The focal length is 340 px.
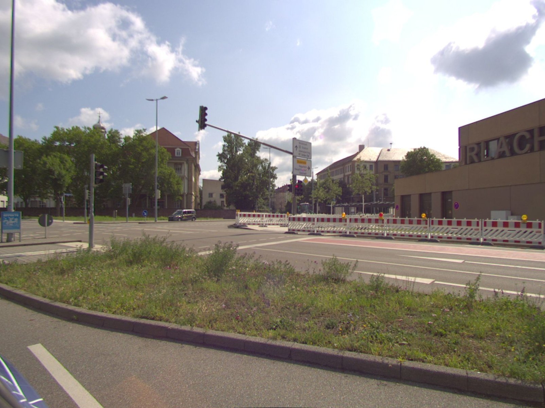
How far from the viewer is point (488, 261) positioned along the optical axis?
926 centimetres

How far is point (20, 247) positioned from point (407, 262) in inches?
568

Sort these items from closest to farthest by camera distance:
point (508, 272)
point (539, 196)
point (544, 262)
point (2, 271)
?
point (2, 271) → point (508, 272) → point (544, 262) → point (539, 196)

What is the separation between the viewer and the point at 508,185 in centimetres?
2122

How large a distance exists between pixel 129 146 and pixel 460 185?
6440cm

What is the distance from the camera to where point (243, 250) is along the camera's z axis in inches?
476

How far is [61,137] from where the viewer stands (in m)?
68.8

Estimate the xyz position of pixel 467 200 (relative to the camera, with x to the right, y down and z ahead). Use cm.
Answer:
(1431, -25, 2473)

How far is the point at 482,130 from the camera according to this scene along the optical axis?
2311 centimetres

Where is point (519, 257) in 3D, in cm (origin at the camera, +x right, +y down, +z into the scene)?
(724, 153, 985)

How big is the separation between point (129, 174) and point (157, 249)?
65.0 m

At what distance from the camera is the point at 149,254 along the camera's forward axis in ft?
28.6

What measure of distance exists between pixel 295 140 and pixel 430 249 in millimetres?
12754

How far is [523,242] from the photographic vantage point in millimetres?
13664

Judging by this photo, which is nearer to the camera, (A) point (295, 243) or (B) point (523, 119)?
(A) point (295, 243)

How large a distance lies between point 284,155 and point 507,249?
13.6 m

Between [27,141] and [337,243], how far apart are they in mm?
78090

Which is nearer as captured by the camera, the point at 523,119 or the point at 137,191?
the point at 523,119

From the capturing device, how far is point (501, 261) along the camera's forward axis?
918 centimetres

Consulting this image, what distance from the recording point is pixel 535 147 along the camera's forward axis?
63.4 feet

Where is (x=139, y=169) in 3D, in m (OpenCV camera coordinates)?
(-30.81, -7.81, 79.51)

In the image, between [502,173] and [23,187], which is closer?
[502,173]

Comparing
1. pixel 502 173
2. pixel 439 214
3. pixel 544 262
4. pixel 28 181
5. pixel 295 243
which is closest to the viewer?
pixel 544 262
